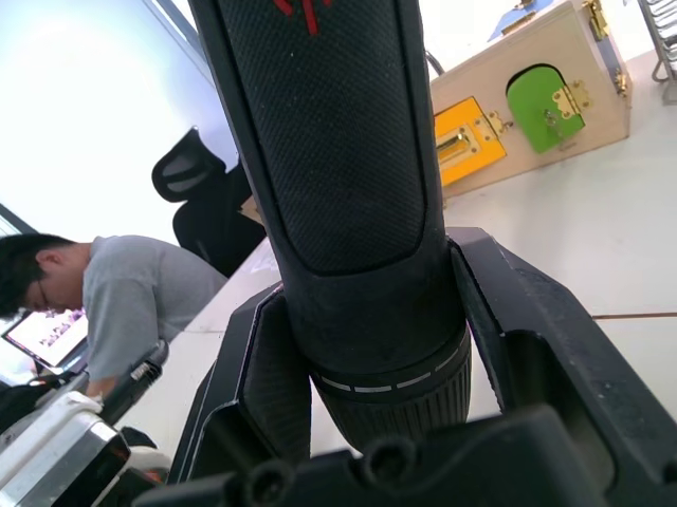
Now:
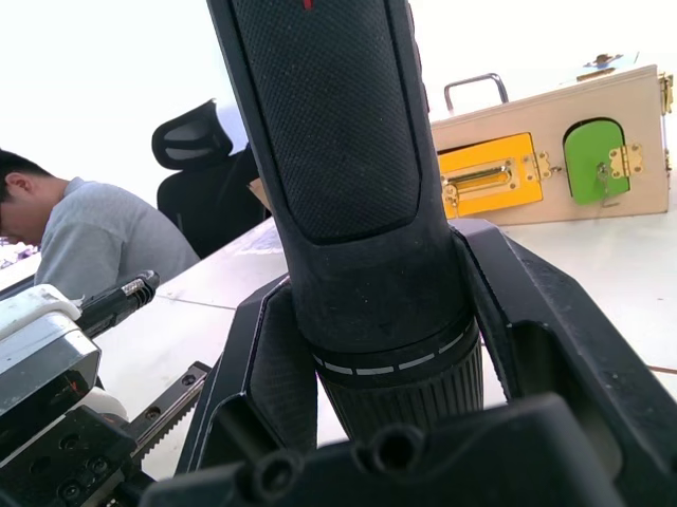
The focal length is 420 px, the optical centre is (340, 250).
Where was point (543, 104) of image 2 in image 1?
[476, 67]
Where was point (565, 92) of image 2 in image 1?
[493, 50]
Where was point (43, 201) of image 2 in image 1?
[74, 268]
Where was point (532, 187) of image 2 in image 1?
[493, 146]
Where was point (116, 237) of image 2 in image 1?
[146, 283]
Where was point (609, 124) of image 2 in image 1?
[544, 69]
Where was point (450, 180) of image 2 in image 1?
hidden
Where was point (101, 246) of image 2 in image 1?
[134, 295]
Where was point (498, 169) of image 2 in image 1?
[455, 138]
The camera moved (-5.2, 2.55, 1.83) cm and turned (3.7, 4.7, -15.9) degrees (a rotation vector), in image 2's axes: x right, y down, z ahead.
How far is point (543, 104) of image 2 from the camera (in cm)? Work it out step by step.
Same point in image 1: (476, 67)
Lens distortion: small
Without the rotation = (476, 67) rotated by (-3.7, -4.7, 15.9) degrees = (475, 139)
Disparity in x = 475 - 543 = -68 px
Pixels from centre = 475 - 340 = 135 px
Depth = (focal length * move right - pixels from centre * move ahead) / disparity = (420 * (-5.2) - 135 * 1.83) / (-68) = (-2184 - 247.05) / (-68) = -2431.05 / (-68) = 35.8 cm
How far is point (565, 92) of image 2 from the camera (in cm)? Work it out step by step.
Same point in image 1: (493, 50)
Lens distortion: small
Without the rotation = (493, 50) rotated by (-3.7, -4.7, 15.9) degrees = (494, 129)
Disparity in x = 494 - 565 = -71 px
Pixels from centre = 494 - 340 = 154 px
Depth = (focal length * move right - pixels from centre * move ahead) / disparity = (420 * (-5.2) - 154 * 1.83) / (-71) = (-2184 - 281.82) / (-71) = -2465.82 / (-71) = 34.7 cm
